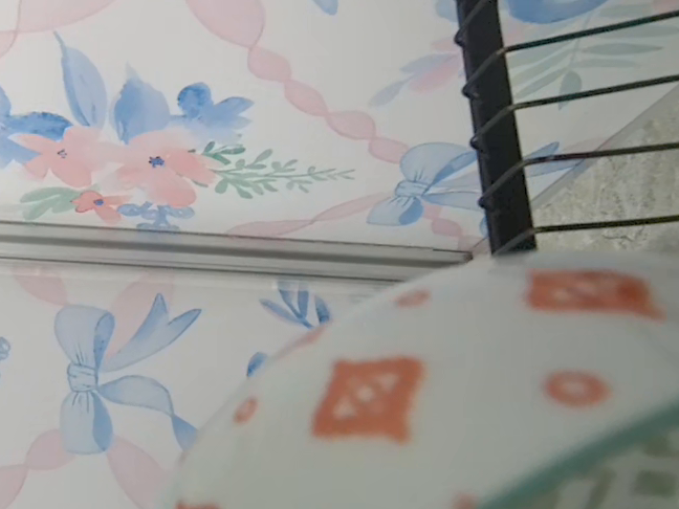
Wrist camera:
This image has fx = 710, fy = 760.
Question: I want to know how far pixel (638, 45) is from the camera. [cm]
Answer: about 55.7 cm

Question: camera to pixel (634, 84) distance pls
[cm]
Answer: about 56.7 cm

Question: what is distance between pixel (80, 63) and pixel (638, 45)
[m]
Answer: about 0.378 m

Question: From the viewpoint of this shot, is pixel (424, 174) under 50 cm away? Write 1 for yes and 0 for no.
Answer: 0

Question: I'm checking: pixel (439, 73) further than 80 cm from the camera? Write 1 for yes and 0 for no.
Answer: 0

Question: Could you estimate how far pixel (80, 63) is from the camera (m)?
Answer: about 0.481 m

